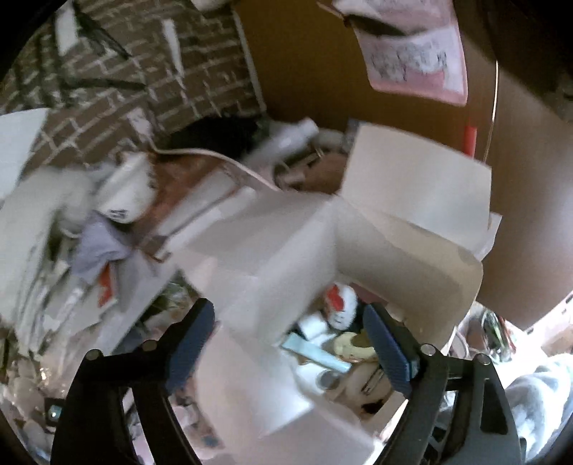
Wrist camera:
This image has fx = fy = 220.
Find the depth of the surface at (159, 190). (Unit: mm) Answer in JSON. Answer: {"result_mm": 291}
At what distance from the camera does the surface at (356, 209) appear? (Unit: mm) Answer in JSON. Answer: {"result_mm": 196}
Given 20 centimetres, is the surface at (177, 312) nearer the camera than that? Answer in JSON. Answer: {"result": false}
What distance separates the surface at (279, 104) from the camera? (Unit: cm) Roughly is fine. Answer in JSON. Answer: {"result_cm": 54}
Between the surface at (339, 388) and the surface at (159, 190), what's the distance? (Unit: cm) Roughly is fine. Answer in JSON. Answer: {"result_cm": 37}
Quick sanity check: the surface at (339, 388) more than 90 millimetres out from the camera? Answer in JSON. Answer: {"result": true}
